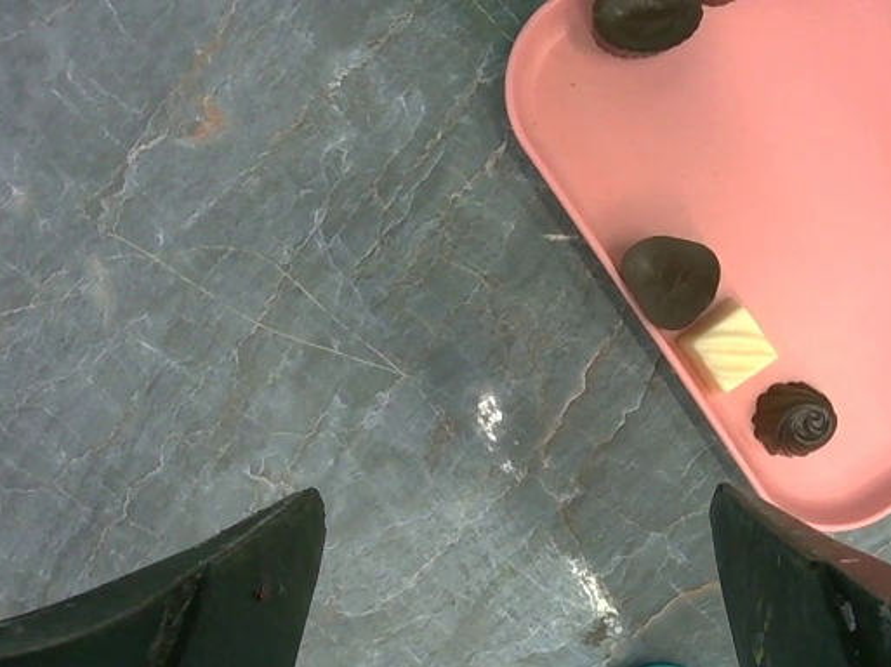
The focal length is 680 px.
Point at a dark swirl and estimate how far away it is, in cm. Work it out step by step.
Location: (794, 417)
Endpoints: (794, 383), (794, 455)
Size in pixels = 455 − 383 = 72 px
Real size ≈ 2.7 cm
Distance from the camera = focal length × real size / size in pixels = 680 × 2.7 / 72 = 25.5 cm
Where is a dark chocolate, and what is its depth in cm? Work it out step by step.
Location: (671, 273)
Endpoints: (639, 244), (704, 309)
Size in pixels = √((704 − 639)² + (309 − 244)²) = 92 px
Real size ≈ 3.2 cm
Distance from the camera = focal length × real size / size in pixels = 680 × 3.2 / 92 = 23.7 cm
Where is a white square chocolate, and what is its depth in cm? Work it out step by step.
Location: (728, 346)
Endpoints: (705, 316), (749, 378)
Size in pixels = √((749 − 705)² + (378 − 316)²) = 76 px
Real size ≈ 2.7 cm
Distance from the camera = focal length × real size / size in pixels = 680 × 2.7 / 76 = 24.2 cm
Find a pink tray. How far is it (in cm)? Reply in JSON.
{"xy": [867, 151], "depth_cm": 24.3}
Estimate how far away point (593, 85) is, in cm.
24.3
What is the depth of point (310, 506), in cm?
14.0
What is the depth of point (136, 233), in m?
0.26
